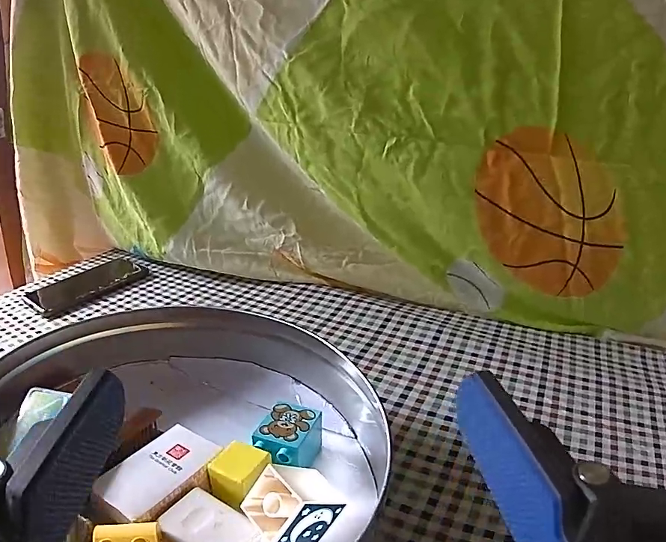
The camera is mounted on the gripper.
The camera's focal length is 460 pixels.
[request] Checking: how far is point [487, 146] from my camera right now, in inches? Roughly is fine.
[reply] roughly 15 inches
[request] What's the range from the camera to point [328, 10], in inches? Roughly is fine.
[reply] roughly 15 inches
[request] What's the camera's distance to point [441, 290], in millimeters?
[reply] roughly 482 millimeters
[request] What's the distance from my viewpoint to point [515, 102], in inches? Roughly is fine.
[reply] roughly 14 inches
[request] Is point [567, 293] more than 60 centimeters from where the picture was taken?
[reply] no
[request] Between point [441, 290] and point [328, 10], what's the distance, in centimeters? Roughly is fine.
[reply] roughly 31 centimeters
